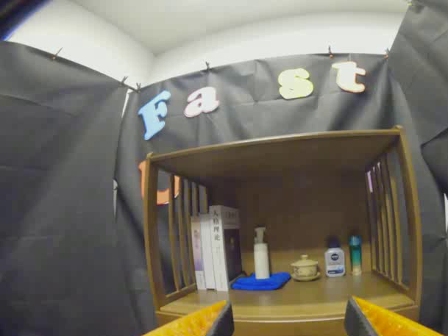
The distance of the small lidded pot located at (305,268) from the countertop located at (319,297) is about 16.1 centimeters.
Of the white pump bottle located at (261,253) and the countertop located at (319,297), the shallower in depth is the countertop.
In this photo, of the spot at pixel (117,141) and the small lidded pot located at (305,268), the more distant one is the spot at pixel (117,141).
Between the white pump bottle located at (261,253) and the short white bottle located at (334,261), the distance is 22.9 centimeters.
The camera's distance to the short white bottle located at (334,261) comes out to 58.8 centimeters.
